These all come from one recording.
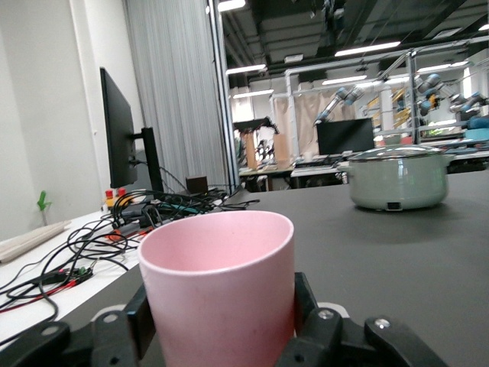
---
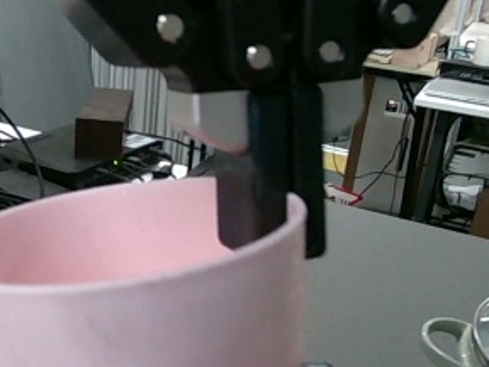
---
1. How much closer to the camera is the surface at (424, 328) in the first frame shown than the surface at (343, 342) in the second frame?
47.8cm
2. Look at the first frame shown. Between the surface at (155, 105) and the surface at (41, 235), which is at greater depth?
the surface at (155, 105)
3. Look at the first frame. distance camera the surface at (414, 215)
69.2cm
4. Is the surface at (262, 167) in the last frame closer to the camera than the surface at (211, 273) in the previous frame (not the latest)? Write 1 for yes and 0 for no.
0
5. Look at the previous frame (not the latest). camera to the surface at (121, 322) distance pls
11.1cm
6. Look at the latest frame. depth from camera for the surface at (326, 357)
72.9cm
